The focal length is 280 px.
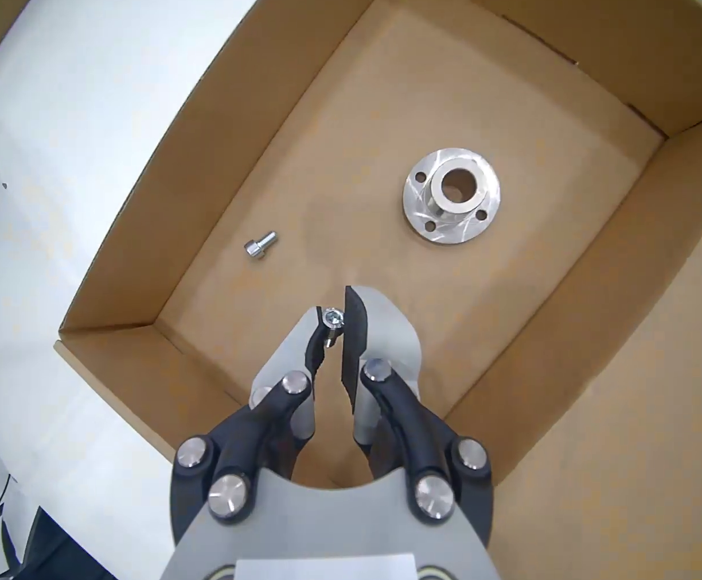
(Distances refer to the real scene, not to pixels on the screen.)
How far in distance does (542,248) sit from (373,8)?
0.18 metres

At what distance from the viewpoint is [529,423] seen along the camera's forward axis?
0.11 m

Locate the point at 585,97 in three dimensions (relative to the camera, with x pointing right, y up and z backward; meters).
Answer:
(0.136, 0.111, -0.150)

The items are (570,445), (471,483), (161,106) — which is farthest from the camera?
(161,106)

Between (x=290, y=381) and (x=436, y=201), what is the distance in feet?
0.38

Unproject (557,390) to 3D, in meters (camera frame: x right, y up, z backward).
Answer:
(0.085, -0.042, -0.112)

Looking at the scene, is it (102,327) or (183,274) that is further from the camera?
(183,274)

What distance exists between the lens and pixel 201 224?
0.571ft

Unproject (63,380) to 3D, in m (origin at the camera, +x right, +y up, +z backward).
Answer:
(-0.239, -0.075, -0.214)

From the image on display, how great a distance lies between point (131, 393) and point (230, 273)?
0.09 meters

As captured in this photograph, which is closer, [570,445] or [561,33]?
[570,445]

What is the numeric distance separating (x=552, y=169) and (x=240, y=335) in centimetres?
22.1

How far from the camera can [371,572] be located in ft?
0.15

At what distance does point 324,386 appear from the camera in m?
0.18

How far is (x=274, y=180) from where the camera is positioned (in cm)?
18.1

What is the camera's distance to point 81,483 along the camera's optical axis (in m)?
0.22

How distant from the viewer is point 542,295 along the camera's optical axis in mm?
160

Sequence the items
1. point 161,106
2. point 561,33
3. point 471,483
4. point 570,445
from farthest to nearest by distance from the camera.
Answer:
point 161,106
point 561,33
point 570,445
point 471,483

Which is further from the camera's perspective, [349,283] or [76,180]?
[76,180]

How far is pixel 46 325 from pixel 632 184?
433 millimetres

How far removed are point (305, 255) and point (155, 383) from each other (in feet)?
0.38

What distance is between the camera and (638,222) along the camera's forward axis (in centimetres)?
12.9

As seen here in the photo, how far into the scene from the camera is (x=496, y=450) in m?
0.12
